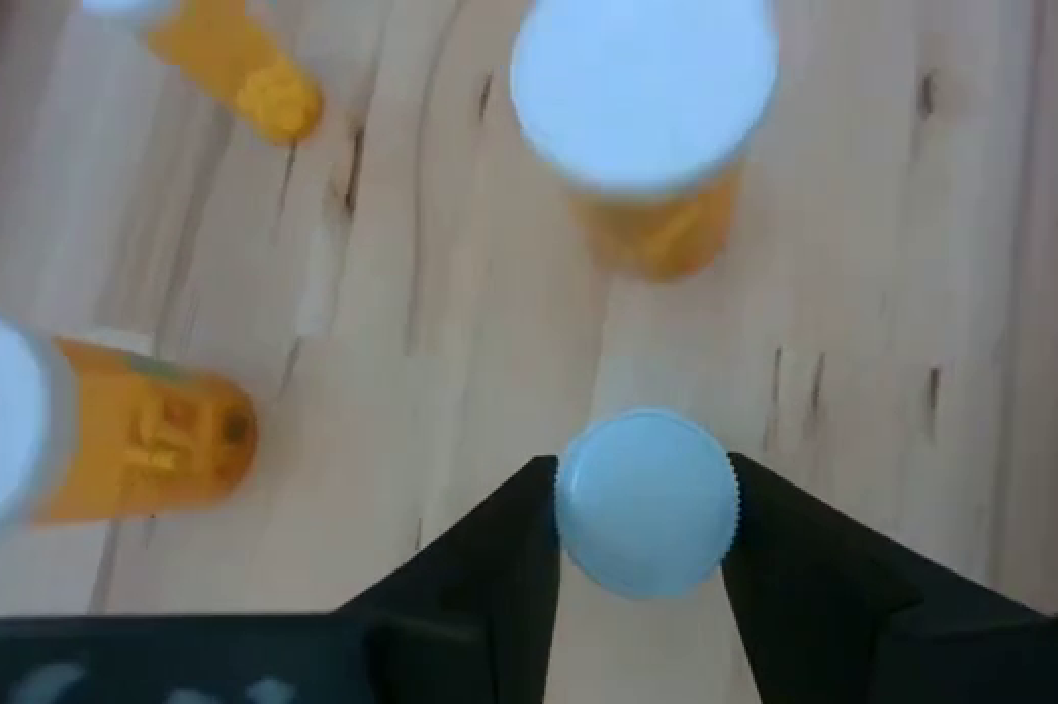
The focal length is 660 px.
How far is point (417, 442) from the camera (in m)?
0.17
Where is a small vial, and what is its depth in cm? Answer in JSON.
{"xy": [207, 37], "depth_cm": 15.1}
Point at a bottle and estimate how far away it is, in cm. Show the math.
Location: (642, 73)
Endpoints: (526, 140), (747, 140)
Span in pixels = 747 - 526 = 221 px
True span ≈ 3.5 cm
Depth = focal length × true span / span in pixels = 660 × 3.5 / 221 = 10.5 cm
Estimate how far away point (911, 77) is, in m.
0.17
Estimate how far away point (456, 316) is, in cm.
17.5
